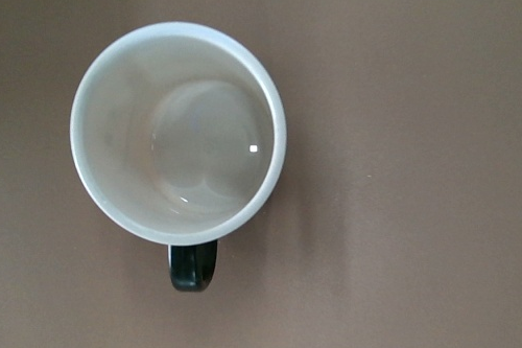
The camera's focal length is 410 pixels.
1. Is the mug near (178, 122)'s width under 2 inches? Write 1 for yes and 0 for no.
0
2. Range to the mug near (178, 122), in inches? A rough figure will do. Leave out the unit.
10
